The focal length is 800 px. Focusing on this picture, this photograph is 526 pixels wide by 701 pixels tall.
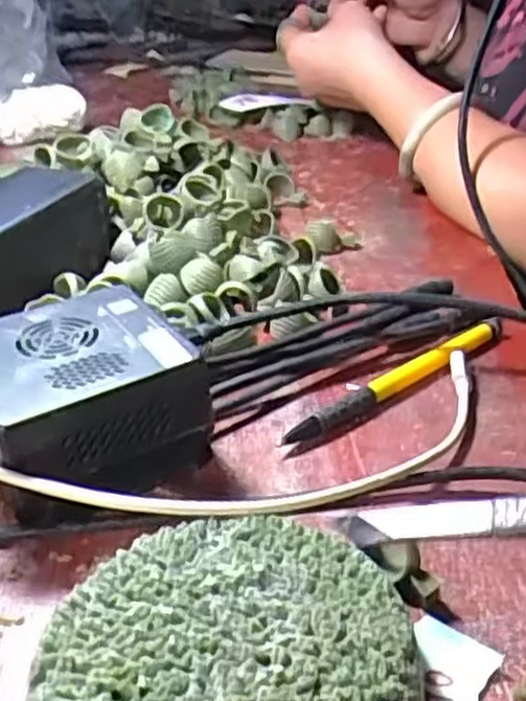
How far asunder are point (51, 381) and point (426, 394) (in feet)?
0.52

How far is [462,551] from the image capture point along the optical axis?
0.27 m

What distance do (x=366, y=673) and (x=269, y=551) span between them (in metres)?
0.05

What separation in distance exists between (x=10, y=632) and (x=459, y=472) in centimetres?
16.3

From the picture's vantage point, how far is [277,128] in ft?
2.22

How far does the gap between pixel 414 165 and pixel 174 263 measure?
0.663 feet

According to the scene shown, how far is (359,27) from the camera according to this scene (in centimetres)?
57.6

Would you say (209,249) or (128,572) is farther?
(209,249)

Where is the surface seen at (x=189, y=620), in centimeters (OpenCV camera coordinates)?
(-2.0, 7.5, 21.9)

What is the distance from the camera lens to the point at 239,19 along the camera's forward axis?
0.99 m

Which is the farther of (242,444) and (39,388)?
(242,444)

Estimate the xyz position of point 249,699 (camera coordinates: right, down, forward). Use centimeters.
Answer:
(-0.3, 8.8, 19.8)

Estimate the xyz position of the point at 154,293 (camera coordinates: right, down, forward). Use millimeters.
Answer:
(-54, -28, 412)

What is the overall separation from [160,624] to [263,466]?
0.347ft

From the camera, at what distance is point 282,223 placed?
53.5 cm

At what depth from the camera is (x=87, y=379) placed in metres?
0.29

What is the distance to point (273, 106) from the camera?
27.11 inches

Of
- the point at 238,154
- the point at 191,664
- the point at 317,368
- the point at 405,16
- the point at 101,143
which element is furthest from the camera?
the point at 405,16

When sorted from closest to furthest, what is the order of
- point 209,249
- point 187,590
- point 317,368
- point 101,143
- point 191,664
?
point 191,664, point 187,590, point 317,368, point 209,249, point 101,143

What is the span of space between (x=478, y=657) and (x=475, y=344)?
184 mm

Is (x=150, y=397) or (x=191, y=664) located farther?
(x=150, y=397)

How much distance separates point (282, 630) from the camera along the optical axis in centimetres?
21.6

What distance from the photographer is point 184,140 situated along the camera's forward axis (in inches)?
21.01
